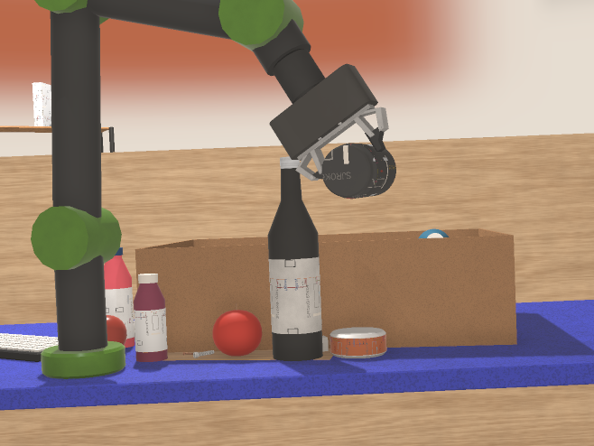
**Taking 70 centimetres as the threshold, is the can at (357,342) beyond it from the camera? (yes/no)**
yes

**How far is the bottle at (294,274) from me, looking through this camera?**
117.8 centimetres

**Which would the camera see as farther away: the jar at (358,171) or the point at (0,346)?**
the point at (0,346)

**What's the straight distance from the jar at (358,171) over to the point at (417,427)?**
107.8 centimetres

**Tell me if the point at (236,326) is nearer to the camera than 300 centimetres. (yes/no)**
yes

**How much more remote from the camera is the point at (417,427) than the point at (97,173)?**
74.5 centimetres

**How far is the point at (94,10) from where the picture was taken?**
114.1 centimetres

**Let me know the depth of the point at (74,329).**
114.2 centimetres

